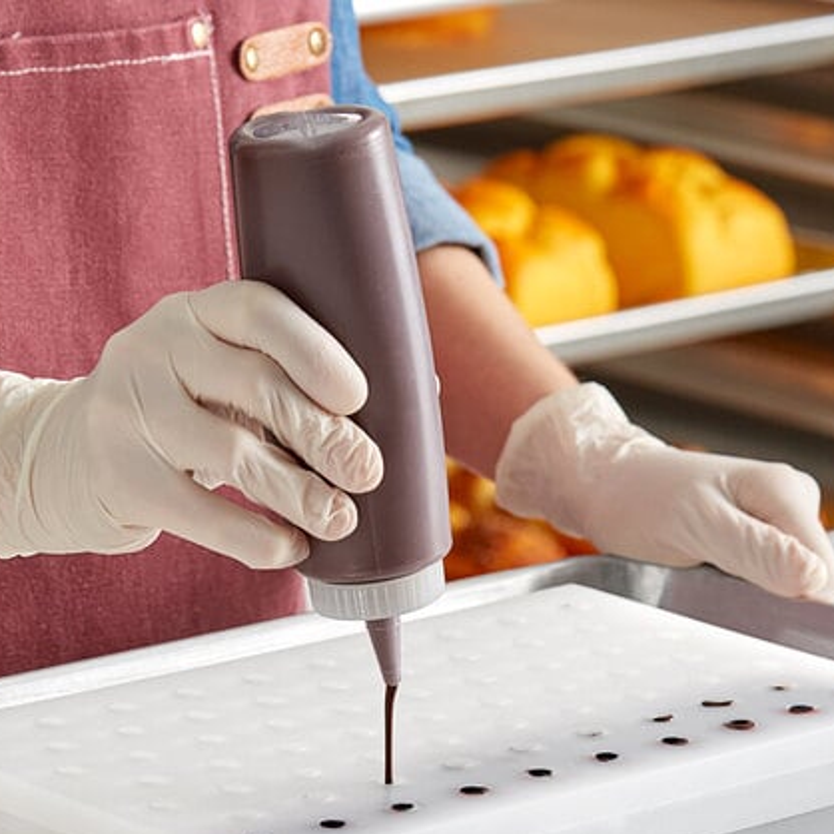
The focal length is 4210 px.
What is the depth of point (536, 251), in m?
5.67
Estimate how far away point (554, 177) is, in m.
6.05
